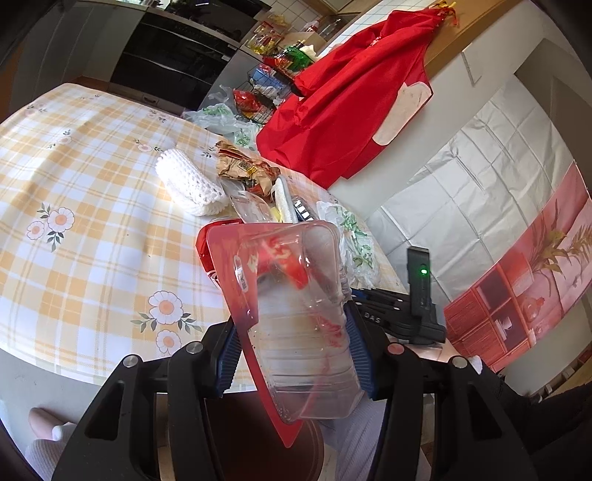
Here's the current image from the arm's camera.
(1) Would you say the white knitted roll @ (188, 184) is behind the red cloth @ (355, 107), depth-wise, from the camera's view? Write 1 for yes and 0 for no.
Solution: 0
(2) How far into the scene is the red card backing @ (245, 302), counting from the camera?
Solution: approx. 114 mm
(3) Which is the far one, the spot at pixel (239, 160) or the spot at pixel (444, 328)?
Solution: the spot at pixel (239, 160)
(4) 60 mm — is the spot at pixel (310, 381) closer than that to the camera? Write 1 for yes and 0 for no.
Solution: 0
(5) depth from camera for the spot at pixel (445, 107)
Solution: approx. 618 mm
(6) How much greater is the camera distance to the spot at pixel (381, 293) than to the spot at pixel (321, 343)?
Solution: approx. 209 mm
(7) Depth of the spot at pixel (341, 228) from the viewer?
Solution: approx. 405 mm
